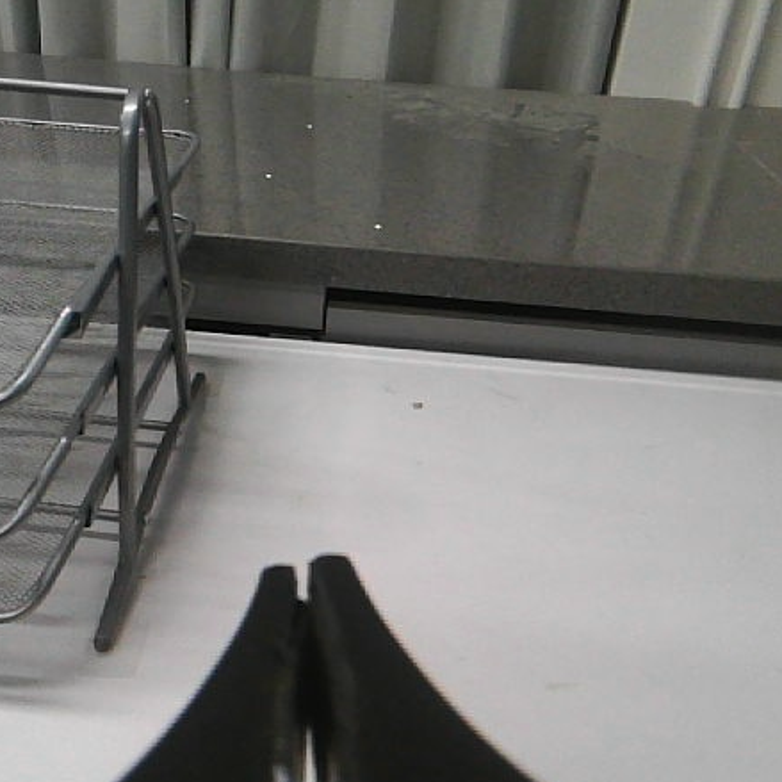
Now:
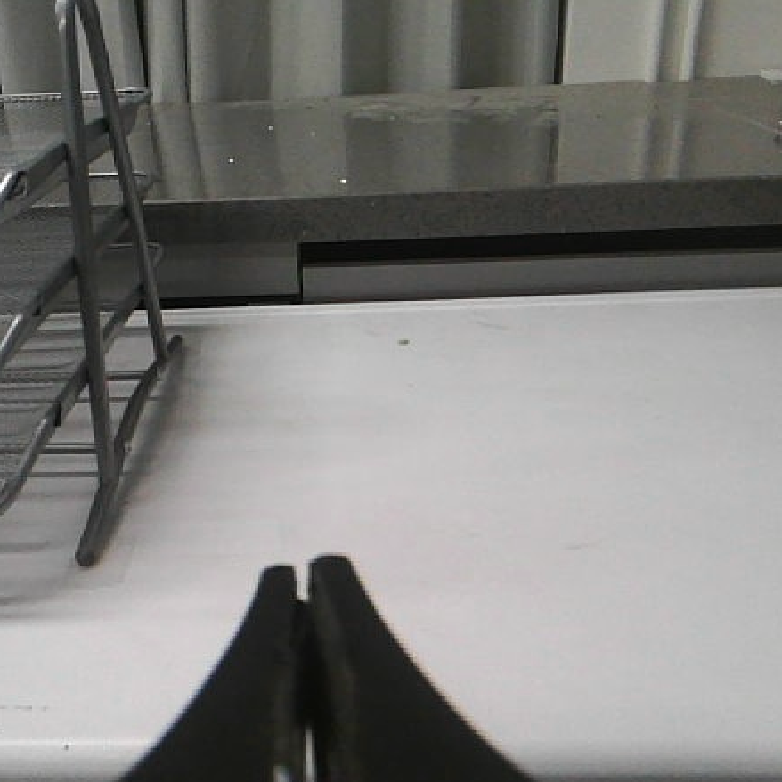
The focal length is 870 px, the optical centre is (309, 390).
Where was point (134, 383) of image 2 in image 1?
[158, 436]
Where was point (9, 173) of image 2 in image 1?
[64, 306]
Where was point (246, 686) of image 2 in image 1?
on the gripper
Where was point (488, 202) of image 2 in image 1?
[517, 272]
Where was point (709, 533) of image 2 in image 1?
[678, 681]
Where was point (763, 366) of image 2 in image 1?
[756, 478]
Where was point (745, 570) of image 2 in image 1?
[704, 730]
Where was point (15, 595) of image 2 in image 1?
[37, 677]
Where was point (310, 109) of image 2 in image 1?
[351, 101]
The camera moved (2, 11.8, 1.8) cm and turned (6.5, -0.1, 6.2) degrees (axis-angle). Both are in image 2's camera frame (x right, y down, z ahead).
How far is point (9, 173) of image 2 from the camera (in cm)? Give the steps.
In image 1: (64, 306)
Lens distortion: small
With the camera's turn undone = (64, 306) rotated by (-6.5, 0.1, -6.2) degrees = (64, 432)
Shift in y = 432 - 173 = 259 px
Pixels from centre = 432 - 390 = 42 px
Depth = (focal length × move down - pixels from centre × move ahead) / shift = (870 × 11.8 - 42 × 1.8) / 259 = (10266 - 75.6) / 259 = 10190.4 / 259 = 39.3 cm
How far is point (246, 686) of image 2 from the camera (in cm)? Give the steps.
In image 1: it moves with the camera, so can't triangulate
Depth by eye ≈ 8.2 cm
